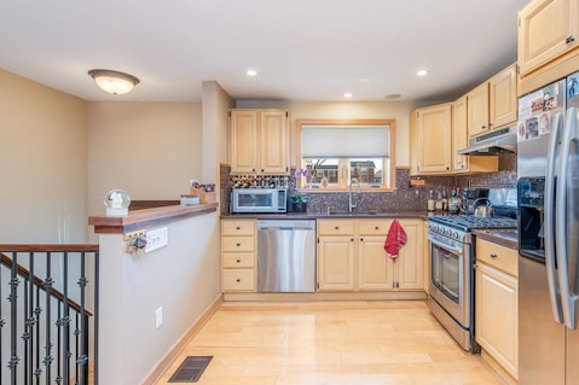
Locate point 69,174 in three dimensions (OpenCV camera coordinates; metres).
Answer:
(-2.78, -0.23, 4.41)

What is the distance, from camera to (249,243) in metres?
3.65

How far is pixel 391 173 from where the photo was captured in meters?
4.07

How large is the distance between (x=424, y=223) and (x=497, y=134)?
4.55ft

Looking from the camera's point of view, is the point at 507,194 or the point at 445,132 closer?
the point at 507,194

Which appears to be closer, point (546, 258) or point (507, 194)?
point (546, 258)

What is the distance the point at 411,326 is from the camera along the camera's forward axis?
110 inches

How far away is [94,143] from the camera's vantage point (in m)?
4.68

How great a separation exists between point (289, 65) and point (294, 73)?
182mm

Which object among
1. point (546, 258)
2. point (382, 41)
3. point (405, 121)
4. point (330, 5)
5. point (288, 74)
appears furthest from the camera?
point (405, 121)

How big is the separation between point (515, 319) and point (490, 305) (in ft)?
0.92

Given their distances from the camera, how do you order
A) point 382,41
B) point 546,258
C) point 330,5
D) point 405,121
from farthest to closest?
point 405,121
point 382,41
point 330,5
point 546,258

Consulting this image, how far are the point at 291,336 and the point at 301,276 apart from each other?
887 mm

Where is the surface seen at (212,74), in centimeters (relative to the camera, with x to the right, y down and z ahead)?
(-77, -123, 340)

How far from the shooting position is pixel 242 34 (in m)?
2.49

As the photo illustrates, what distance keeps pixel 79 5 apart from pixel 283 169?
92.4 inches

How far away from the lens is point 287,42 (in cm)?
257

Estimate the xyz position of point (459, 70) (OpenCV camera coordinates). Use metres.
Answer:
(1.74, -1.24, 2.99)

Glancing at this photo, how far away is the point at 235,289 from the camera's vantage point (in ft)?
12.0

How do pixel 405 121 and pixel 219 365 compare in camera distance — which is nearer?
pixel 219 365

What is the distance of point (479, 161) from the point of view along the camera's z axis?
3.06 meters

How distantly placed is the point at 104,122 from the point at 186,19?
295 centimetres

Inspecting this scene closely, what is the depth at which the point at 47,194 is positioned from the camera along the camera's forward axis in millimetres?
4123
